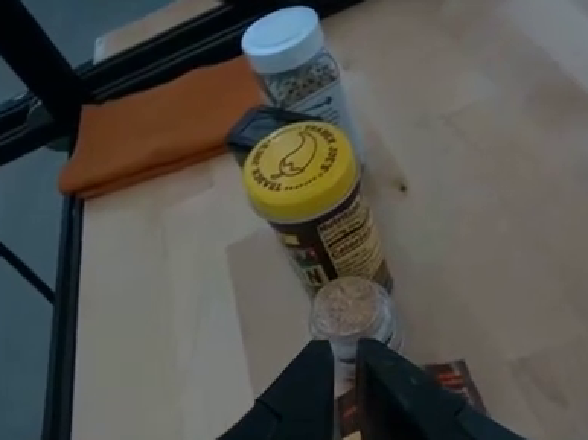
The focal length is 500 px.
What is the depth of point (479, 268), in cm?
27.4
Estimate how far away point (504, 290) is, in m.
0.26
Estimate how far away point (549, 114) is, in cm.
31.9
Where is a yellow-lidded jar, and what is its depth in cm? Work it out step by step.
Location: (299, 166)
Opposite edges: (272, 227), (361, 201)
Size in the image = √((361 - 272)² + (227 - 201)²) = 93 px
True size ≈ 3.9 cm
Distance from the camera = focal length × true size / size in the image = 500 × 3.9 / 93 = 21.0 cm
